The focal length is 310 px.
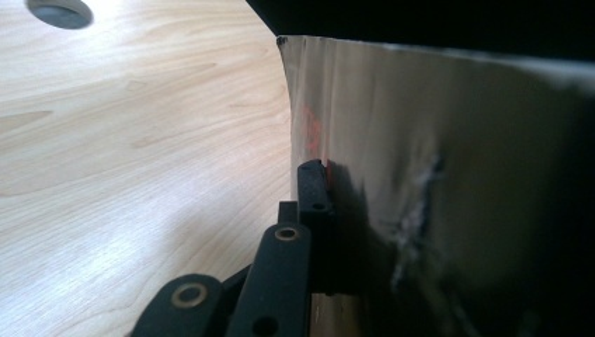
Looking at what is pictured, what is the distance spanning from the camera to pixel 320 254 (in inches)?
3.34

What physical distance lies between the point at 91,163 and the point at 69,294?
0.096m

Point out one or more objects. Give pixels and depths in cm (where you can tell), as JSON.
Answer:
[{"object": "bare desk", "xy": [139, 141], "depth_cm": 26.6}, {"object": "glossy sheet", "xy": [435, 153]}]

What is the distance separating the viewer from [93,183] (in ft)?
0.758

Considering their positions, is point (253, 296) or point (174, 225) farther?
point (174, 225)

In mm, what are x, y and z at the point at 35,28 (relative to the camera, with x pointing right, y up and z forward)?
(-229, 122, 264)

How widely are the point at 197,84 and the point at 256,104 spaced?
0.233 ft

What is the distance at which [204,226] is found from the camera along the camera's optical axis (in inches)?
10.32

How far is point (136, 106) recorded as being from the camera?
11.09 inches

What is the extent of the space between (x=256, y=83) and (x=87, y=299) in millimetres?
283

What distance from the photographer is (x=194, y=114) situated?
0.311 meters

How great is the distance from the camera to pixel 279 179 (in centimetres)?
33.4

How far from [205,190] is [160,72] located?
137 mm

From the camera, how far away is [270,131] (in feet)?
1.179

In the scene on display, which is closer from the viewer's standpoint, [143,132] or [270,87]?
[143,132]

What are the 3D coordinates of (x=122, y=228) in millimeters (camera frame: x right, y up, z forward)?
(-132, -45, 227)

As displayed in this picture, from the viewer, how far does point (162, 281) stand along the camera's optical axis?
0.225 metres
